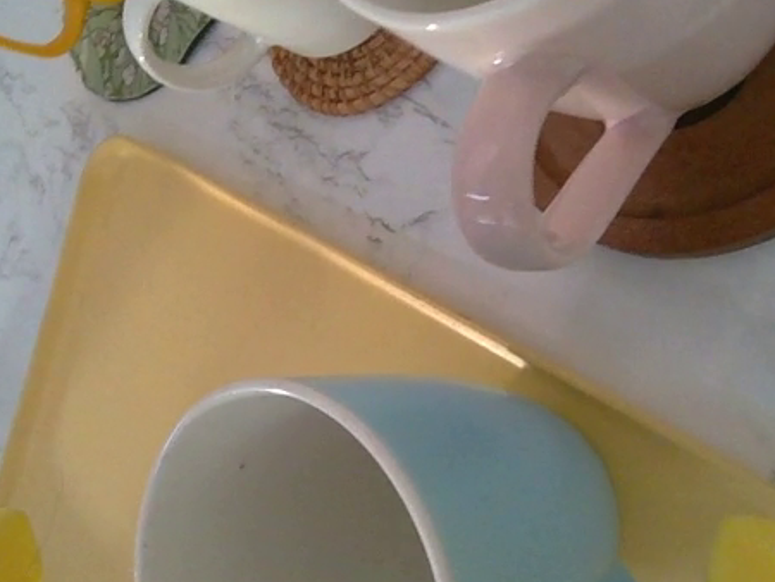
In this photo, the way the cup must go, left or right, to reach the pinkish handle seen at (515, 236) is right.
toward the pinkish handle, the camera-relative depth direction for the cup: closer
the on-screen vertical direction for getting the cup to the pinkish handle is up
